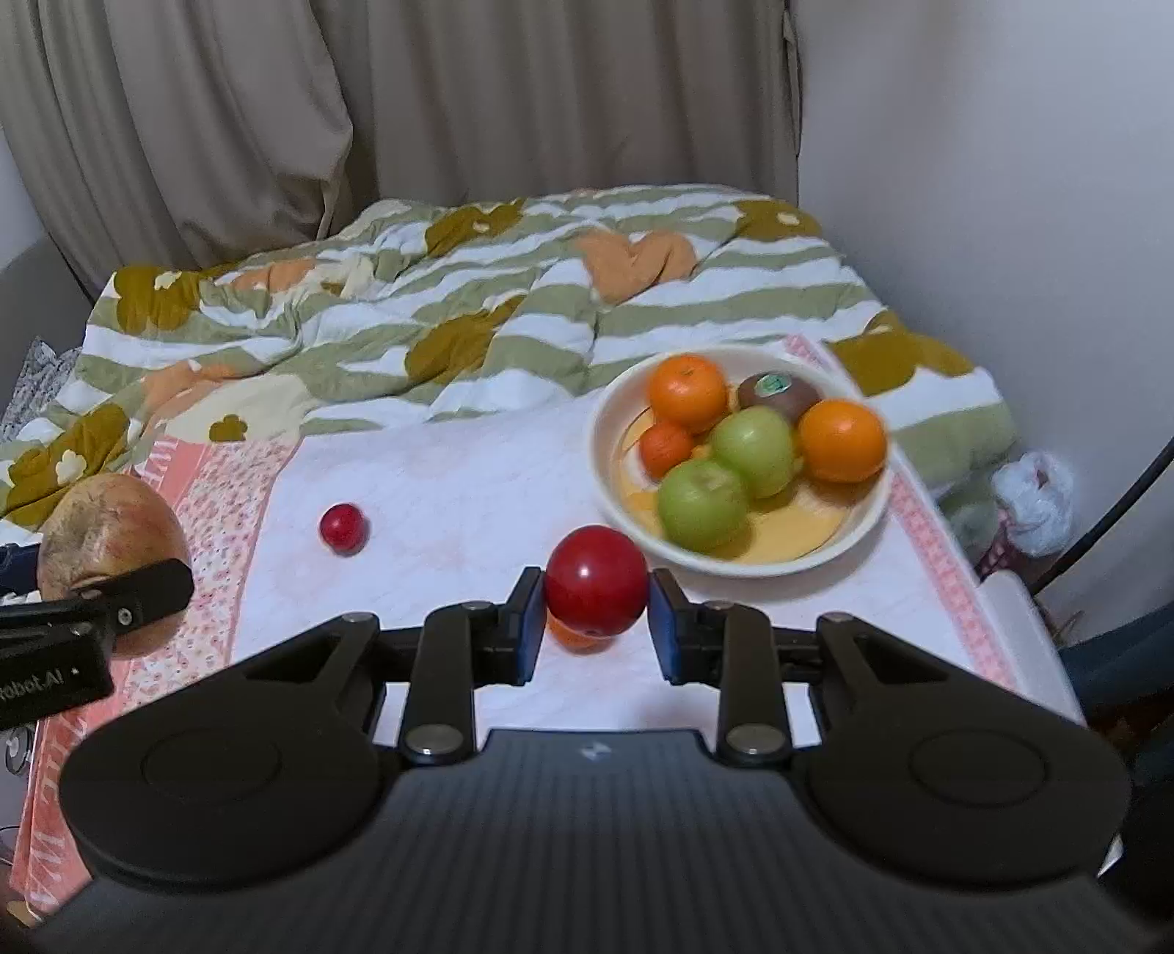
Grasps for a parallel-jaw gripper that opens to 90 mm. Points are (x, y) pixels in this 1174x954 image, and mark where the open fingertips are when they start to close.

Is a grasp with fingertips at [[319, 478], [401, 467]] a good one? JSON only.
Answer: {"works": false, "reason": "misses"}

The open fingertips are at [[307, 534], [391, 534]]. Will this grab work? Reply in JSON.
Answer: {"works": true}

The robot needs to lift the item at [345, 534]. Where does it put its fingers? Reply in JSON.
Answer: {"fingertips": [[316, 556], [379, 511]]}

